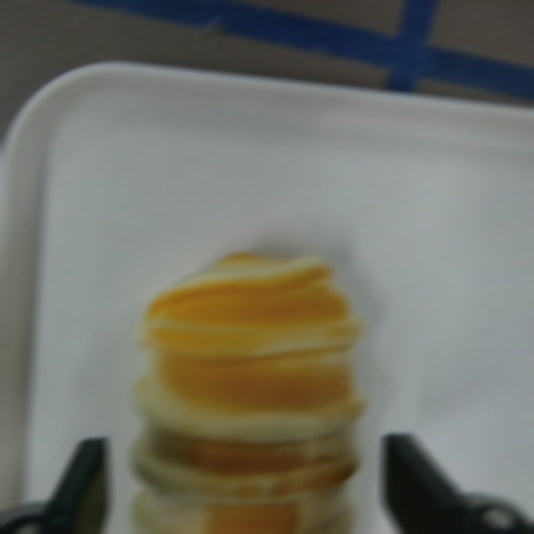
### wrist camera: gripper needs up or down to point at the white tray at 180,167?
up

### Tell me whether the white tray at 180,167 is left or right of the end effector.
left

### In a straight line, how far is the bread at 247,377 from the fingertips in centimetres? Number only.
3.9

